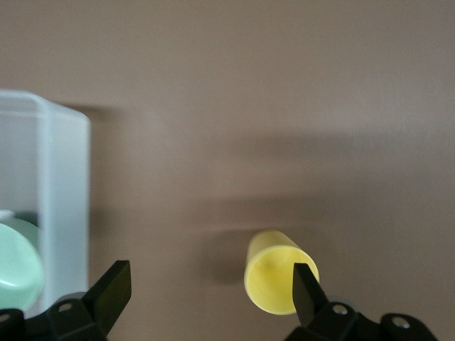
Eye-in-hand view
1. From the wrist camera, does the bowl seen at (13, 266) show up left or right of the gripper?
Left
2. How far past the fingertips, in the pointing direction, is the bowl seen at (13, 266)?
184 mm
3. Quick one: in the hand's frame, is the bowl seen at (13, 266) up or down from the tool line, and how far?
75 mm down
